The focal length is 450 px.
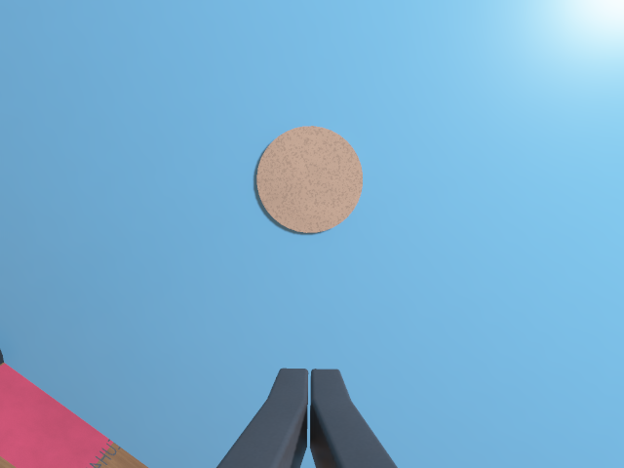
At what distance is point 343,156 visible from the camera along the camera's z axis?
0.420 meters

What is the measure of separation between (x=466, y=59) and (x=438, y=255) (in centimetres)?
18.1

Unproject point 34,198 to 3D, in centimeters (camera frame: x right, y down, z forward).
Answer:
(-26.7, -3.4, 43.5)

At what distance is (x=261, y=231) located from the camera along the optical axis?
43.4 centimetres

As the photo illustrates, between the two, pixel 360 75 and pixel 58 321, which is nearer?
pixel 360 75

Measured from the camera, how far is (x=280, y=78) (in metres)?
0.416

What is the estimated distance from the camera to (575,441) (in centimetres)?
45.2

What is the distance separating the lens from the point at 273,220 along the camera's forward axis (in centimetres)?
43.2

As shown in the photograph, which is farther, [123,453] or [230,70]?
[123,453]

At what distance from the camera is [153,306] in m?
0.445

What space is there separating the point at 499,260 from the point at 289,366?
9.01 inches

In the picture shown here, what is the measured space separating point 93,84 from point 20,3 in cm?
9.5

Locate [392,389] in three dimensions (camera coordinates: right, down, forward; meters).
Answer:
(0.080, 0.155, 0.450)

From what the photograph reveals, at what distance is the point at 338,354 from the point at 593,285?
25.3cm

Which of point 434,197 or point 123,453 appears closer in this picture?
point 434,197

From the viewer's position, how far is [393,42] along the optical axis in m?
0.410

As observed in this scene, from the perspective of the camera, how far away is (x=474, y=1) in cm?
40.4
